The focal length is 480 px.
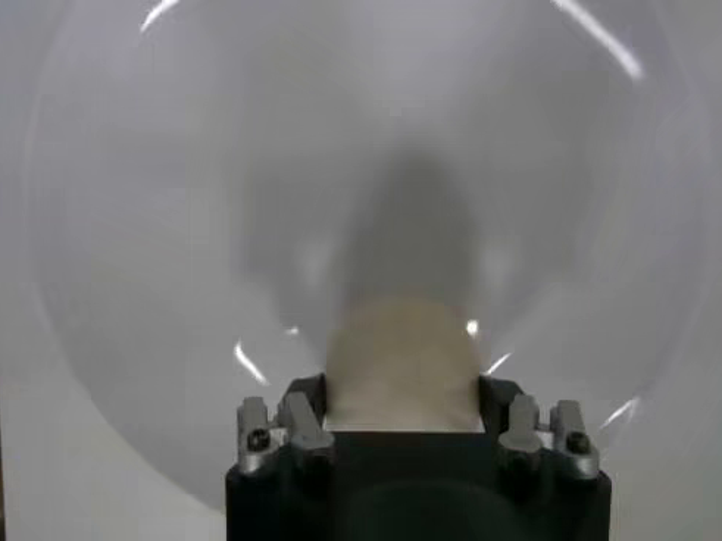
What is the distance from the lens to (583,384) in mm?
251

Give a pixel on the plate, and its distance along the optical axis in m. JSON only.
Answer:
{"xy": [197, 221], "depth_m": 0.244}

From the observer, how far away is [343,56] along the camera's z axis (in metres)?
0.23

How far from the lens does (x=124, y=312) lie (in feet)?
0.80

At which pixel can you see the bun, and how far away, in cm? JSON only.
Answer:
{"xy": [403, 360], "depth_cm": 21.4}

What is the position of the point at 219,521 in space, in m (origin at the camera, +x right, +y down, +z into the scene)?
(-0.077, 0.137, 0.263)

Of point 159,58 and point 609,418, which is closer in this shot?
point 159,58

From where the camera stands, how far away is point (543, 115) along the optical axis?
0.773ft

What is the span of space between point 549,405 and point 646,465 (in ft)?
0.23

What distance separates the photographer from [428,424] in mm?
203

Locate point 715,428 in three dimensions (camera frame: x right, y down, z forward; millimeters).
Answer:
(199, 89, 260)

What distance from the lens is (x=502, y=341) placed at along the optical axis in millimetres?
252

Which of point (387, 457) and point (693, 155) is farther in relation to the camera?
point (693, 155)

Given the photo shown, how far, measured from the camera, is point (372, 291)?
0.818 ft

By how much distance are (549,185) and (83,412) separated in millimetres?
271

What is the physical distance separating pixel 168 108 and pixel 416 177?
4.90 inches

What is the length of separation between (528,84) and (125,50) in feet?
0.62

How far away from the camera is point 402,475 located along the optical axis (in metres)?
0.14

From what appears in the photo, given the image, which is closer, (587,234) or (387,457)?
(387,457)
